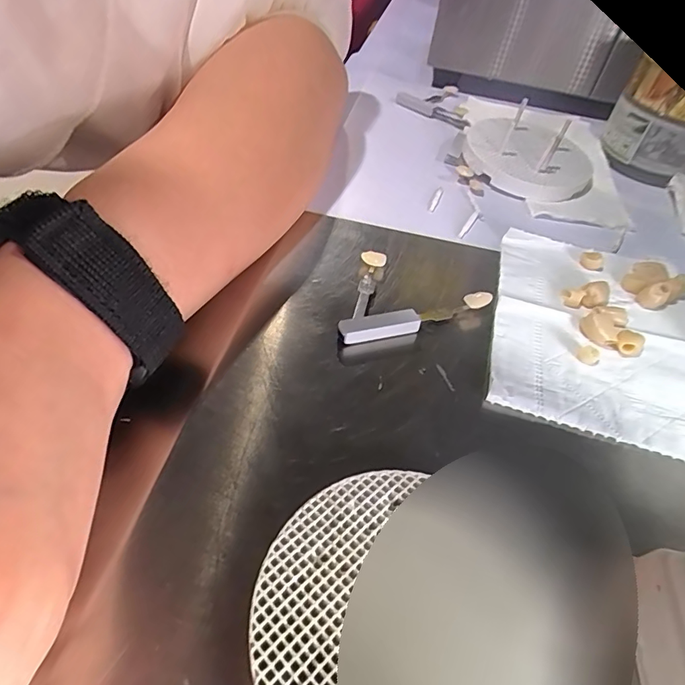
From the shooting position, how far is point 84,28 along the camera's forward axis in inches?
7.32

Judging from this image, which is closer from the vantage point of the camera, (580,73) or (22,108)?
(22,108)

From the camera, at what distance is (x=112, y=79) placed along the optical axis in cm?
20.3

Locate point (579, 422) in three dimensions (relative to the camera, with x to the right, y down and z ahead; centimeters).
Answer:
(8.5, 2.9, 16.9)

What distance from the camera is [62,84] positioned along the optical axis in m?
0.186

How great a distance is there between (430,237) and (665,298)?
11.0 centimetres

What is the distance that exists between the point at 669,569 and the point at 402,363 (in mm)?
101

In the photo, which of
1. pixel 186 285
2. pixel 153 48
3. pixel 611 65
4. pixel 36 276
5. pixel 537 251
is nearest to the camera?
pixel 36 276

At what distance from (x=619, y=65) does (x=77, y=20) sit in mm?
347

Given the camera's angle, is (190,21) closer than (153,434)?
No

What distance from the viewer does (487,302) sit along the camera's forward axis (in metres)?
0.203

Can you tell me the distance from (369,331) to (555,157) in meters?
0.182

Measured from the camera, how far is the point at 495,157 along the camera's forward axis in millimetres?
284

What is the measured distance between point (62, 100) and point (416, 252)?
0.174 m

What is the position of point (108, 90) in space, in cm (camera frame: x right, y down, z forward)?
(-10.1, -10.9, 20.5)

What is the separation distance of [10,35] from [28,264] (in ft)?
0.315

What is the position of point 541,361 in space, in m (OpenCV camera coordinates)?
(0.079, 0.007, 0.188)

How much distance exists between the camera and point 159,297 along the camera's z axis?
15.4cm

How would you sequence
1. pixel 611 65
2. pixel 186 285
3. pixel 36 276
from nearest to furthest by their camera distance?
pixel 36 276
pixel 186 285
pixel 611 65

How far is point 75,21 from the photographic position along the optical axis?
18.3cm

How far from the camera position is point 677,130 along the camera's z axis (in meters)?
0.277

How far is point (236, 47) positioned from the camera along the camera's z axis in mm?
223

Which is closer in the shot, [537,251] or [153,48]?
[153,48]
